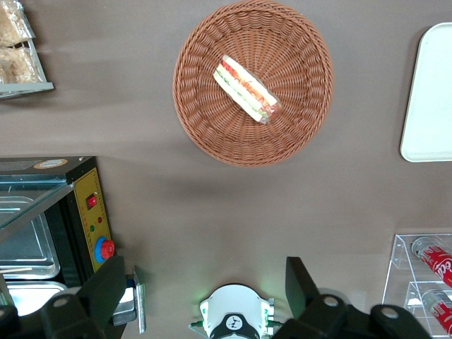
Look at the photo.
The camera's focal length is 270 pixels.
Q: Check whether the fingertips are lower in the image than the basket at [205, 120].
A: yes
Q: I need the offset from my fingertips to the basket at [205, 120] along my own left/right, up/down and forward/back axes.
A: left by 32 mm, then up by 92 mm, then forward by 421 mm
